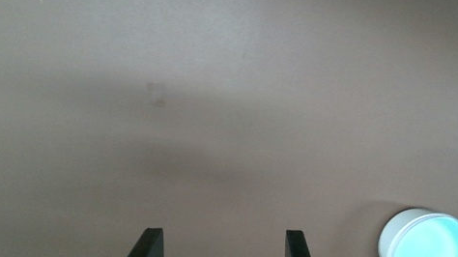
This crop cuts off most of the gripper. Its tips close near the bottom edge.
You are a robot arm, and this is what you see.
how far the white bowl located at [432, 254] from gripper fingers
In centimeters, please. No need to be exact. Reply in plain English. Measured at the fingertips, my distance to the white bowl is 45 cm.
